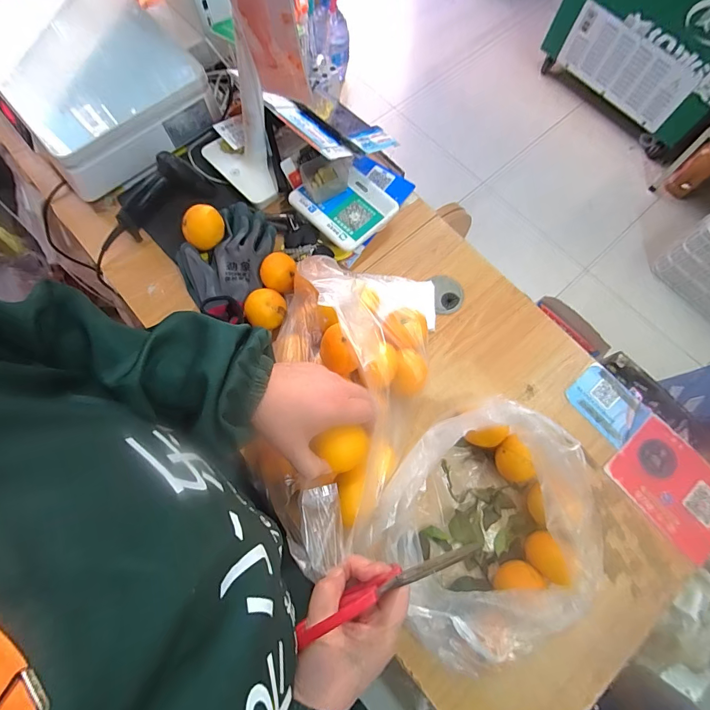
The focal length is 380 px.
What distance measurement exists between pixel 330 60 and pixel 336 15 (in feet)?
0.523

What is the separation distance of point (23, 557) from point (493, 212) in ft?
6.086

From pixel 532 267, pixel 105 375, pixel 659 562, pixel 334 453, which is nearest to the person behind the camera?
pixel 105 375

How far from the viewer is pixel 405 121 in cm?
181.3

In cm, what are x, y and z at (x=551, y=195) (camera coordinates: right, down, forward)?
(88.0, -71.6, 169.4)

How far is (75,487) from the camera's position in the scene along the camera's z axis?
7.13 inches

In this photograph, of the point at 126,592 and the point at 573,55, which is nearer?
the point at 126,592

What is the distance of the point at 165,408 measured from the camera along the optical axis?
1.114 ft

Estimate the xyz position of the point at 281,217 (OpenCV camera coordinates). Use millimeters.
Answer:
(-118, -220, 604)

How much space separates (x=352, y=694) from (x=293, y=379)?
0.244 metres

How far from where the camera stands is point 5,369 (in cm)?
20.4

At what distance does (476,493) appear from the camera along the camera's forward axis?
0.500 metres

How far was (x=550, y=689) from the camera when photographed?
1.419ft

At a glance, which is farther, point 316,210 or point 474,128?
point 474,128

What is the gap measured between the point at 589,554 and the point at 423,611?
0.189 m

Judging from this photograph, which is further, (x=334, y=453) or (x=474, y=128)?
(x=474, y=128)

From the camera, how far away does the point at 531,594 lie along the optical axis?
1.265ft

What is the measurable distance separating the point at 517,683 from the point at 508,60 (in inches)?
97.60

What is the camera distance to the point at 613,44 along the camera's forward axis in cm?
160.3

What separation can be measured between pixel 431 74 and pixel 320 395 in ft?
7.240

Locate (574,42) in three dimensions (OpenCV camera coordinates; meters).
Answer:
(0.993, -1.412, 1.709)

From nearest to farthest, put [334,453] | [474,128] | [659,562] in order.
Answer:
[334,453] < [659,562] < [474,128]

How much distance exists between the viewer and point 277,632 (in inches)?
9.52
